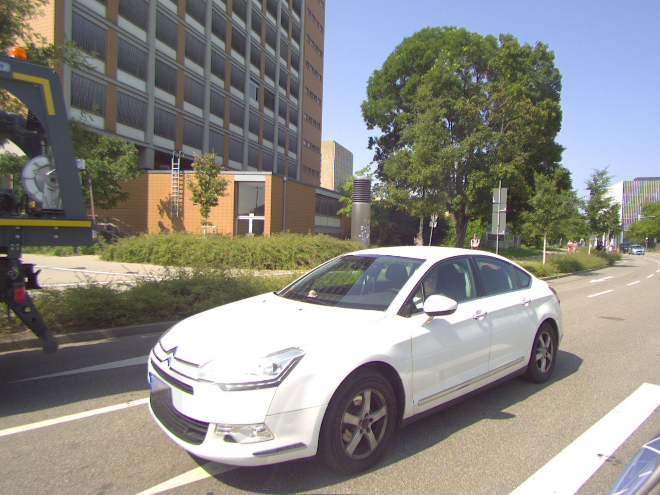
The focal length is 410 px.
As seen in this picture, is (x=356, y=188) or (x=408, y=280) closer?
(x=408, y=280)

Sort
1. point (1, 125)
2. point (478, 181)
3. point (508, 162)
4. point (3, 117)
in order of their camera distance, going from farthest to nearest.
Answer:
point (508, 162) → point (478, 181) → point (1, 125) → point (3, 117)

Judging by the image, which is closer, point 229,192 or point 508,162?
point 229,192

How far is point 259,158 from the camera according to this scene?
1845 inches

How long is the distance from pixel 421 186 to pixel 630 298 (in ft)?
21.6

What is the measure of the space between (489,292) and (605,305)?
8.52 meters

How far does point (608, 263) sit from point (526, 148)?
9864 mm

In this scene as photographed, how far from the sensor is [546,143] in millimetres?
29404

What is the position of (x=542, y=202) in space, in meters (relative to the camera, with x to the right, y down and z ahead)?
(10.75, -2.21, 20.78)

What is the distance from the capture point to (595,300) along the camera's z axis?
11.2m

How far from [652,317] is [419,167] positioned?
672cm

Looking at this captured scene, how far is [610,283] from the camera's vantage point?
16439 millimetres

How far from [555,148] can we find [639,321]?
26.2m

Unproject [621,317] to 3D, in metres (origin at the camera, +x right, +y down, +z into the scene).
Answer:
(5.97, 1.38, 8.44)

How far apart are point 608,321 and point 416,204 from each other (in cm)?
620

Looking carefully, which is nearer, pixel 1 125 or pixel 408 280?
pixel 408 280

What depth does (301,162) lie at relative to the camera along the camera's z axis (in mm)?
57430

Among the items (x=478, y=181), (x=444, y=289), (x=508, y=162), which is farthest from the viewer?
(x=508, y=162)

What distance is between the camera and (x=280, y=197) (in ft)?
85.0

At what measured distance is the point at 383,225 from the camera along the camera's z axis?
40.0 metres

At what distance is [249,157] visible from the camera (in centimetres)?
4496

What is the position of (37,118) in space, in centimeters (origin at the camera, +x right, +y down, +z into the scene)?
(-400, -169, 554)

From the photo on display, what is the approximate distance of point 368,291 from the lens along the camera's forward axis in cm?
492
